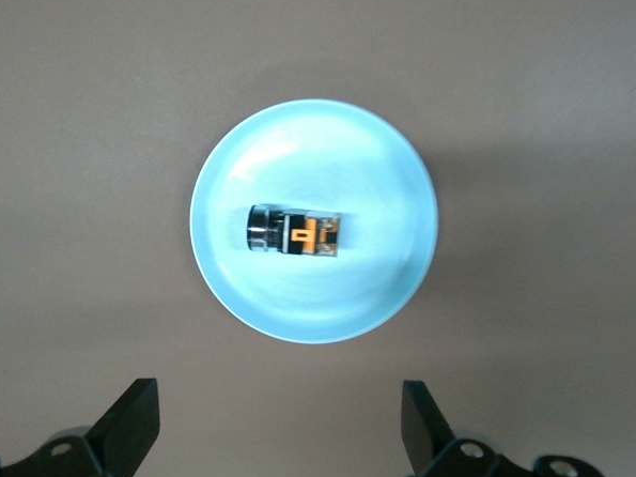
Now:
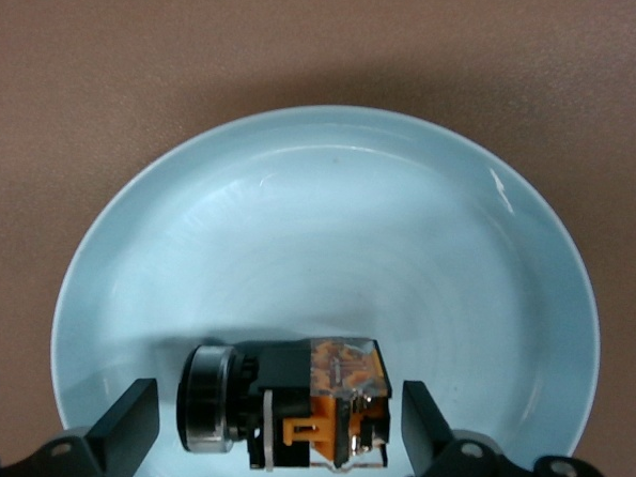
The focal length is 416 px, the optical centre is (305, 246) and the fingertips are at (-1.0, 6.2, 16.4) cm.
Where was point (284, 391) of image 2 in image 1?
[294, 216]
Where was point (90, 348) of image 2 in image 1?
[206, 208]
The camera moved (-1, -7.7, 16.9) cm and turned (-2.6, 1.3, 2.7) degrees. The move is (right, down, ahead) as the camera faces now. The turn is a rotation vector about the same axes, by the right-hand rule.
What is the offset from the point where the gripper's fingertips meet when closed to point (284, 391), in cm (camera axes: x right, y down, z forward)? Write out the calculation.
In image 1: (294, 216)
Lens distortion: small
With the camera's turn undone = (294, 216) rotated by (2.6, -1.3, -2.7) degrees = (283, 198)
Shift in y = 198 - 391 = -193 px
Pixels from centre = 198 - 246 = -48 px
Depth = (focal length * move down - pixels from centre * move ahead) / shift = (416 * (-7.7) - (-48) * 16.9) / (-193) = (-3203.2 - (-811.2)) / (-193) = -2392 / (-193) = 12.4 cm
Right of the camera = (x - centre x) * depth / focal length = (284 - 305) * 12.4 / 416 = -0.6 cm
Down from the camera = (y - centre y) * depth / focal length = (391 - 246) * 12.4 / 416 = 4.3 cm
From the fingertips = (right, down, depth) - fingertips = (-0.6, 4.3, 12.4) - (-1.0, 6.2, 16.4) = (0.4, -1.9, -4.0) cm
If I closed now, would that point be between the fingertips? no
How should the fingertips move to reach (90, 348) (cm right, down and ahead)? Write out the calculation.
In image 1: (206, 208)
Lens distortion: small
With the camera's turn undone = (206, 208) rotated by (2.6, -1.3, -2.7) degrees = (193, 194)
Shift in y = 194 - 348 = -154 px
Pixels from centre = 194 - 246 = -52 px
Depth = (focal length * move down - pixels from centre * move ahead) / shift = (416 * (-7.7) - (-52) * 16.9) / (-154) = (-3203.2 - (-878.8)) / (-154) = -2324.4 / (-154) = 15.1 cm
Right of the camera = (x - centre x) * depth / focal length = (90 - 305) * 15.1 / 416 = -7.8 cm
Down from the camera = (y - centre y) * depth / focal length = (348 - 246) * 15.1 / 416 = 3.7 cm
From the fingertips = (right, down, depth) - fingertips = (-7.8, 3.7, 15.1) - (-1.0, 6.2, 16.4) = (-6.8, -2.5, -1.3) cm
If I closed now, would that point be between the fingertips? no
